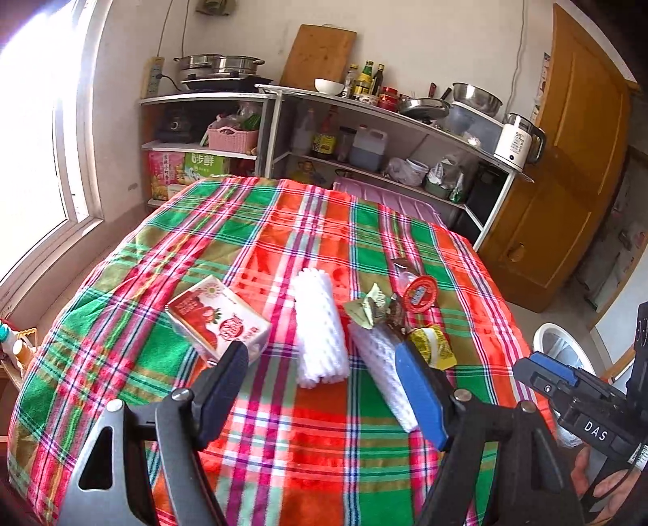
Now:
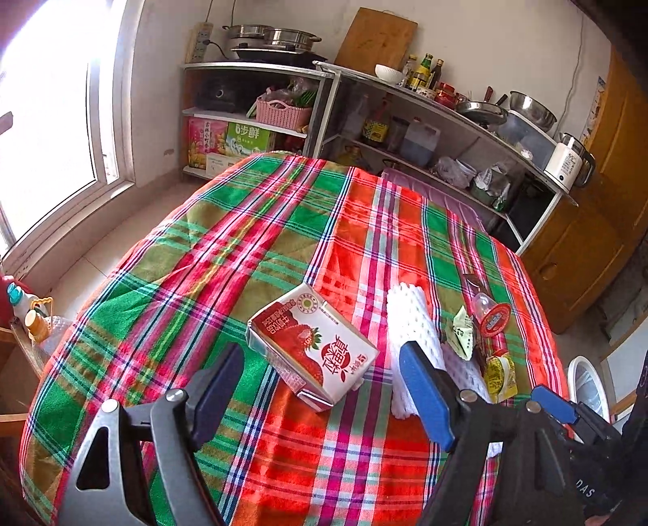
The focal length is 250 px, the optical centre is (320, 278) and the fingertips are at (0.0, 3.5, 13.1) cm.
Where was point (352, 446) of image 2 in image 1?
[261, 414]
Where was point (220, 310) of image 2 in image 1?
[156, 307]
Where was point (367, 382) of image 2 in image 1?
[276, 357]
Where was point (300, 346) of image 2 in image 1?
[202, 322]
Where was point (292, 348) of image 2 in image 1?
[196, 324]
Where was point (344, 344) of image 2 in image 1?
[240, 319]
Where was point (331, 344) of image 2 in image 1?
[229, 320]
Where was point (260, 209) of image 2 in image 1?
[195, 227]
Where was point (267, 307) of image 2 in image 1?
[181, 295]
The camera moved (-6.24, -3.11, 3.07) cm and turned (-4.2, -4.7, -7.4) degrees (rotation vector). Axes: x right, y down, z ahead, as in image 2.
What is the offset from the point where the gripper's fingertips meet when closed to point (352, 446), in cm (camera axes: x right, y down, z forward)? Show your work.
Match in image 1: (261, 414)
Lens distortion: too large to triangulate
Depth: about 13.8 cm
Right of the camera: about 2.1 cm
Down from the camera: about 11.2 cm
From the fingertips = (right, down, depth) - fingertips = (2.1, 11.2, 13.8) - (0.0, 3.5, 13.1) = (2.1, 7.7, 0.7) cm
Between the fingers? no
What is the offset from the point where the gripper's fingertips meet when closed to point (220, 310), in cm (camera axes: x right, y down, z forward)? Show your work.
Match in image 1: (156, 307)
Lens distortion: large, but it has little effect on this depth
Corrected for the turn = (156, 307) rotated by (4.2, 4.7, 7.4) degrees = (183, 269)
Shift in y = 269 - 310 = -41 px
Pixels from centre = 269 - 278 = -9 px
Depth = (focal length * move down - pixels from centre * move ahead) / shift = (250 * (-3.11) - (-9) * 3.07) / (-41) = (-777.5 - (-27.63)) / (-41) = -749.87 / (-41) = 18.3 cm
Right of the camera: about -7.8 cm
Down from the camera: about 2.5 cm
From the fingertips = (right, down, depth) - fingertips = (-7.8, 2.5, 18.3) - (0.0, 3.5, 13.1) = (-7.8, -1.0, 5.2) cm
Between the fingers? no
